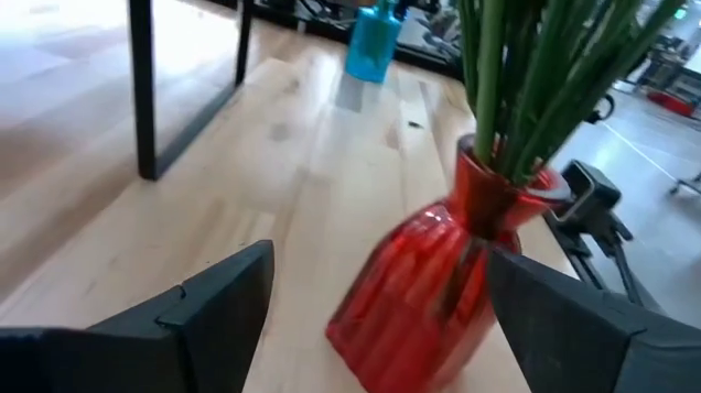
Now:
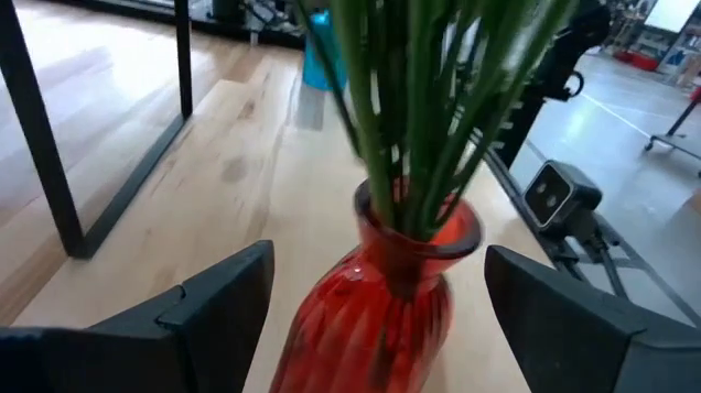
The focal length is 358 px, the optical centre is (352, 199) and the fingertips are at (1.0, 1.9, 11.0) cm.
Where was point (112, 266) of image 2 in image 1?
[174, 191]
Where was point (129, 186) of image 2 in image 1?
[189, 130]
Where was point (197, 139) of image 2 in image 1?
[248, 102]
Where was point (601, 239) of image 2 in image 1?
[615, 234]
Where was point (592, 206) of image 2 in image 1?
[610, 205]
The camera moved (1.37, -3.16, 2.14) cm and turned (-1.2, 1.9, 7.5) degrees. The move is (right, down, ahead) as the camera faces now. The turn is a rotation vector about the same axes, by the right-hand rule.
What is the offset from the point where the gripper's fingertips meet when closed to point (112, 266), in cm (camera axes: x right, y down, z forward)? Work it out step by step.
Match in image 1: (174, 191)
Lens distortion: small
Corrected for the turn = (174, 191) rotated by (1.2, -1.9, -7.5) degrees = (159, 208)
Shift in y = 208 - 266 = -58 px
Pixels from centre = 208 - 199 = 9 px
Depth = (focal length * move down - pixels from centre * move ahead) / shift = (358 * (-3.16) - 9 * 2.14) / (-58) = (-1131.28 - 19.26) / (-58) = -1150.54 / (-58) = 19.8 cm
Right of the camera ~ -13.4 cm
Down from the camera ~ 3.8 cm
From the fingertips = (right, down, depth) - fingertips = (-13.4, 3.8, 19.8) - (1.0, 1.9, 11.0) = (-14.4, 1.9, 8.8) cm
Between the fingers? no
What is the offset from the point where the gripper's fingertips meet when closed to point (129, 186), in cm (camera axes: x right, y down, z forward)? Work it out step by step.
Match in image 1: (189, 130)
Lens distortion: small
Corrected for the turn = (189, 130) rotated by (1.2, -1.9, -7.5) degrees = (166, 144)
Shift in y = 144 - 186 = -42 px
Pixels from centre = 144 - 199 = -55 px
Depth = (focal length * move down - pixels from centre * move ahead) / shift = (358 * (-3.16) - (-55) * 2.14) / (-42) = (-1131.28 - (-117.7)) / (-42) = -1013.58 / (-42) = 24.1 cm
Right of the camera ~ -15.2 cm
Down from the camera ~ -0.9 cm
From the fingertips = (right, down, depth) - fingertips = (-15.2, -0.9, 24.1) - (1.0, 1.9, 11.0) = (-16.2, -2.8, 13.1) cm
Between the fingers? no
